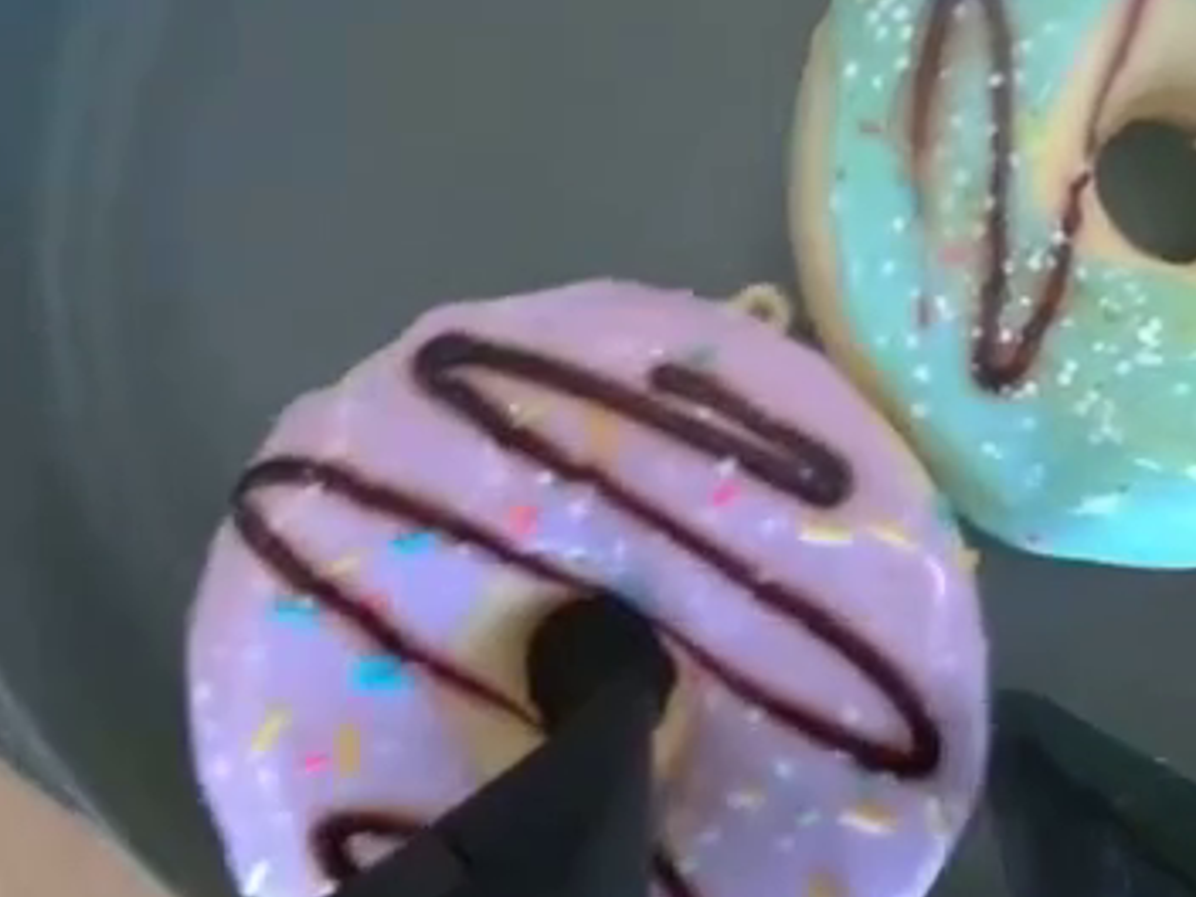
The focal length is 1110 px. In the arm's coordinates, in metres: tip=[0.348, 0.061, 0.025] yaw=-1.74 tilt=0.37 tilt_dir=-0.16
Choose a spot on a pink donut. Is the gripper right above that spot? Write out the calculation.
Pink donut: at (592, 650)
Spot straight below the gripper: (837, 771)
Error right in the picture ≈ -0.022 m
Error up in the picture ≈ 0.012 m
Picture right, in the arm's axes = (cos(yaw), sin(yaw)) = (cos(-1.74), sin(-1.74)) = (-0.168, -0.986)
Picture up, in the arm's axes = (-sin(yaw), cos(yaw)) = (0.986, -0.168)
Move = error right · picture right + error up · picture up = -0.022 · (-0.168, -0.986) + 0.012 · (0.986, -0.168) = (0.016, 0.020) m
Goal = tip + move = (0.348, 0.061) + (0.016, 0.020) = (0.364, 0.081) m
Length of the move = √(0.016² + 0.020²) = 0.026 m
Lined up (within 0.02 m)? 0.026 ≥ 0.02, so no
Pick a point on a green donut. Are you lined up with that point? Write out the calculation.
Green donut: at (1187, 222)
Spot straight below the gripper: (837, 771)
Error right in the picture ≈ 0.042 m
Error up in the picture ≈ 0.061 m
Picture right, in the arm's axes = (cos(yaw), sin(yaw)) = (cos(-1.74), sin(-1.74)) = (-0.168, -0.986)
Picture up, in the arm's axes = (-sin(yaw), cos(yaw)) = (0.986, -0.168)
Move = error right · picture right + error up · picture up = 0.042 · (-0.168, -0.986) + 0.061 · (0.986, -0.168) = (0.053, -0.052) m
Goal = tip + move = (0.348, 0.061) + (0.053, -0.052) = (0.401, 0.009) m
Length of the move = √(0.053² + (-0.052)²) = 0.074 m
Lined up (within 0.02 m)? 0.074 ≥ 0.02, so no
